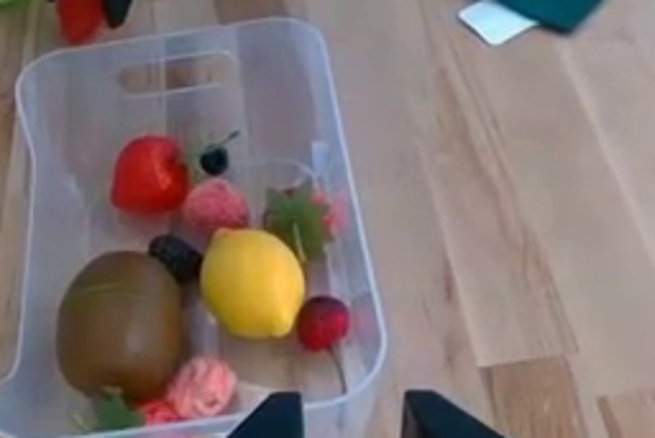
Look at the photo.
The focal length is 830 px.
If I push the red strawberry @ (152, 170) from its left side, will it move away from the centre or toward the centre of the photo? Answer: toward the centre
Would you need to add to the toy produce @ (118, 344)'s x-coordinate to reach the centre's x? Answer: yes
If a gripper meant to grasp the leftmost of the toy produce @ (118, 344) or the yellow lemon @ (249, 270) in the image slipped onto the other one, which did it end up grasping? Answer: the yellow lemon
